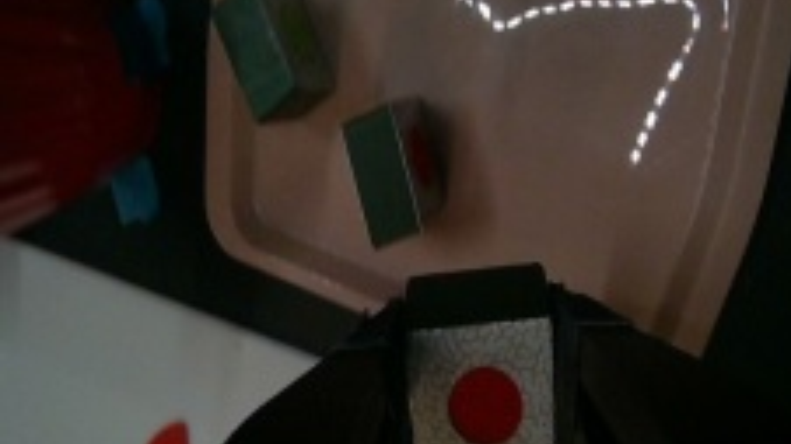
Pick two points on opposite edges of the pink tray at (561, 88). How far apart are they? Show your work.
Real size ≈ 20.7 cm
Edge pixels: (210, 30), (780, 125)
Size in pixels = √((780 - 210)² + (125 - 30)²) = 578 px
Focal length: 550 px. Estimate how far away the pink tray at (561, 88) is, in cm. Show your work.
Depth = focal length · real size / size in pixels = 550 · 20.7 / 578 = 19.7 cm
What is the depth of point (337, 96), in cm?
23.1
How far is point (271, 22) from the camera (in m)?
0.194
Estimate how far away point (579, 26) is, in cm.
20.9
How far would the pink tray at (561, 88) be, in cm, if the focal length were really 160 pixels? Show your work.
Depth = focal length · real size / size in pixels = 160 · 20.7 / 578 = 5.7 cm
